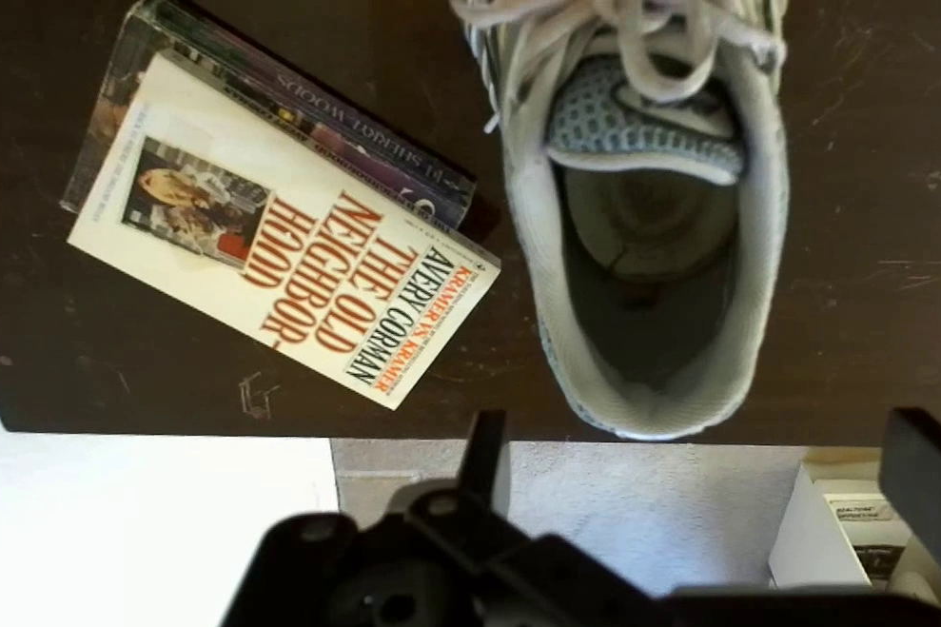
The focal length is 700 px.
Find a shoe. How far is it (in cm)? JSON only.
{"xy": [630, 82], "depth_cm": 15.0}
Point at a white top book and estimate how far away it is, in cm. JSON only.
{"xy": [225, 215], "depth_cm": 33.9}
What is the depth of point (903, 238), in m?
0.425
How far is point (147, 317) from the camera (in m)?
0.417
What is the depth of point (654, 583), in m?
1.812
